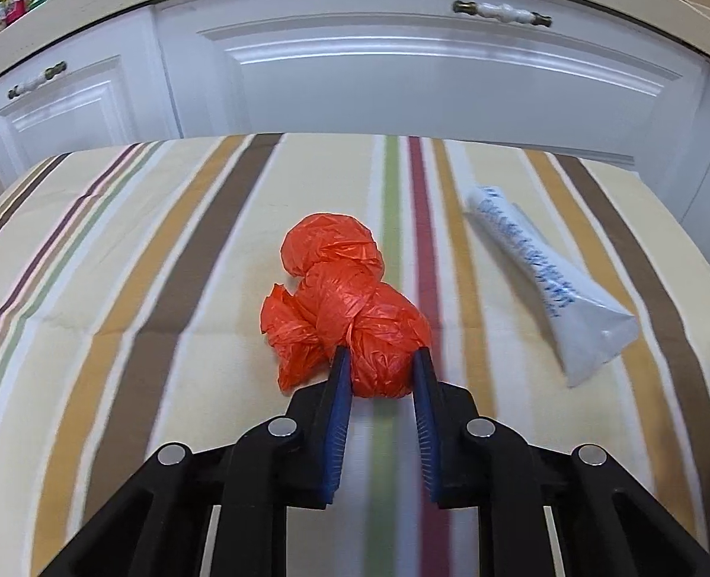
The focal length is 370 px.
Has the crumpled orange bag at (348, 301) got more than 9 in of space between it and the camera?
No.
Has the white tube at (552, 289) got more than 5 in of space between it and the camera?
Yes.
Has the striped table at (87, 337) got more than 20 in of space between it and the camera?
No.
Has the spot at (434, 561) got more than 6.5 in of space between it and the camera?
No.
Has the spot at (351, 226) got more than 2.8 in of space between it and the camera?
Yes.
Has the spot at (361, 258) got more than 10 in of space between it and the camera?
No.
